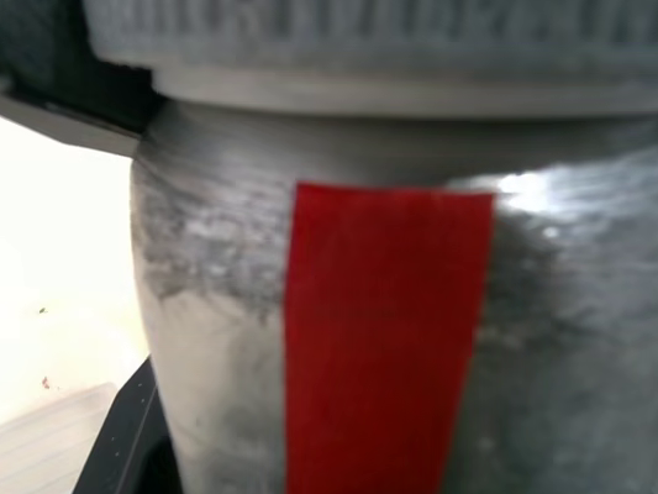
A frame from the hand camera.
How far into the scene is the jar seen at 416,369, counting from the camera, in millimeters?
I'd say 54 mm.
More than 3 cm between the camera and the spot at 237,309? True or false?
true
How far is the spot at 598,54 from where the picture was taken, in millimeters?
Approximately 49 mm.
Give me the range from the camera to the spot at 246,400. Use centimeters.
Maybe 5.7 cm.
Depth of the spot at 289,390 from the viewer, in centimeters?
Its depth is about 5.6 cm.
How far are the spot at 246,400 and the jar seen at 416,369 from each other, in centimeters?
2.0 cm
